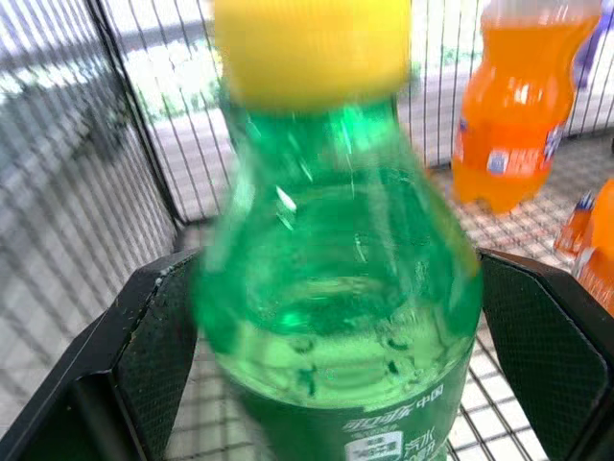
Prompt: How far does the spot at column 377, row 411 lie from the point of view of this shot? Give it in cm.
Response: It's roughly 6.9 centimeters from the lens.

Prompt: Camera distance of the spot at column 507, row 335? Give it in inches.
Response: Maybe 3.2 inches.

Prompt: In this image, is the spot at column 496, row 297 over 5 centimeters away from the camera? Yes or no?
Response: Yes

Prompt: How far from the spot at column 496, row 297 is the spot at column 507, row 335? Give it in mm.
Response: About 9 millimeters.

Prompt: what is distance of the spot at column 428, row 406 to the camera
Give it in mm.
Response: Somewhere near 75 millimeters.

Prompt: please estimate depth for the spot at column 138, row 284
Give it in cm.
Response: Estimated at 7.4 centimeters.

